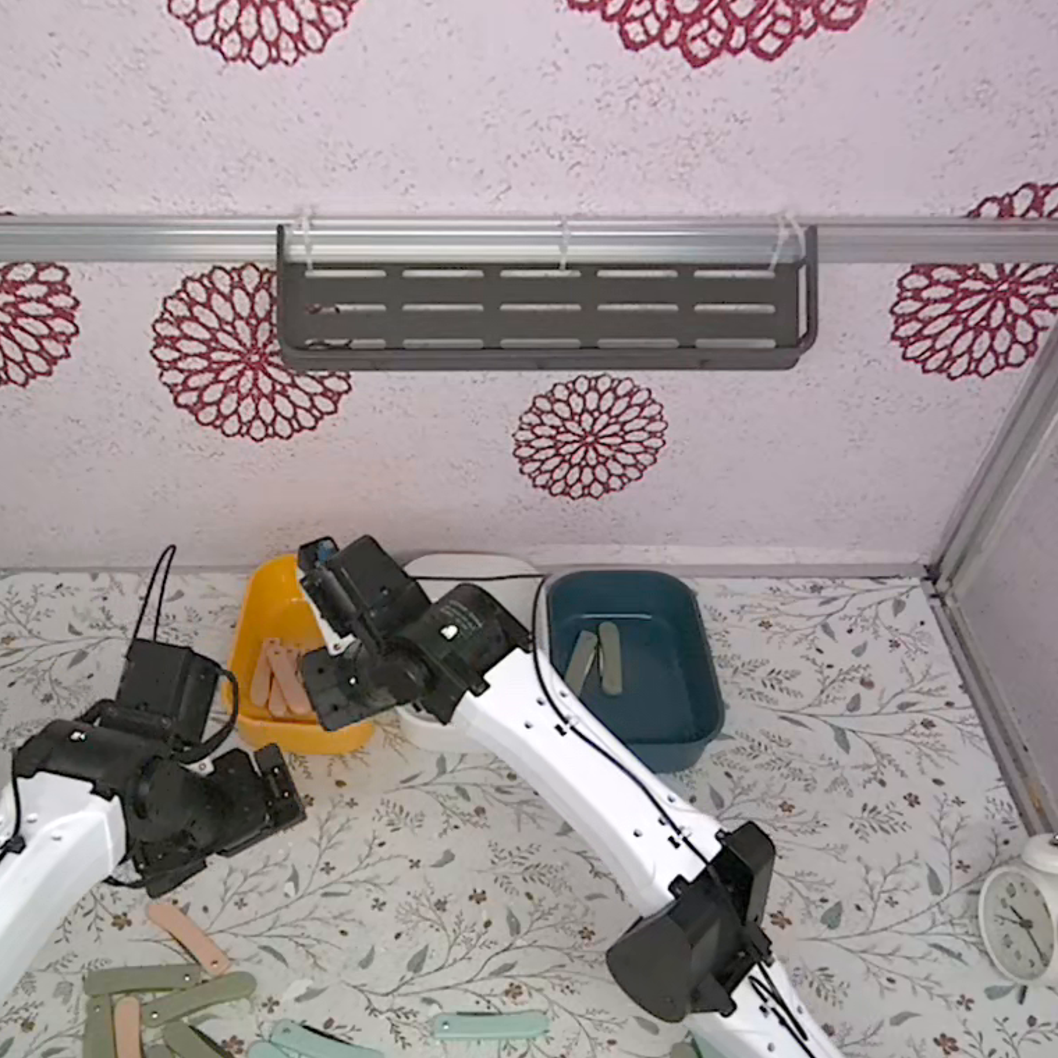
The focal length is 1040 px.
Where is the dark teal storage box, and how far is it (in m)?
(657, 618), 1.172 m
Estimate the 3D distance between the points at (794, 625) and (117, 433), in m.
0.79
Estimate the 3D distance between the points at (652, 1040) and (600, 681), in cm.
39.0
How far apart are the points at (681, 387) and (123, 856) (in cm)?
79.2
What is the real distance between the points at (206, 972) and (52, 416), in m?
0.61
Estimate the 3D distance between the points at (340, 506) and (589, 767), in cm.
65.3
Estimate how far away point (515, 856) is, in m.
1.00
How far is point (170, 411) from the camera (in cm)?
110.6
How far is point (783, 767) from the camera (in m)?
1.07
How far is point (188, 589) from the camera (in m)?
1.23
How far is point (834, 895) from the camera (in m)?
0.97
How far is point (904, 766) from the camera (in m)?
1.06
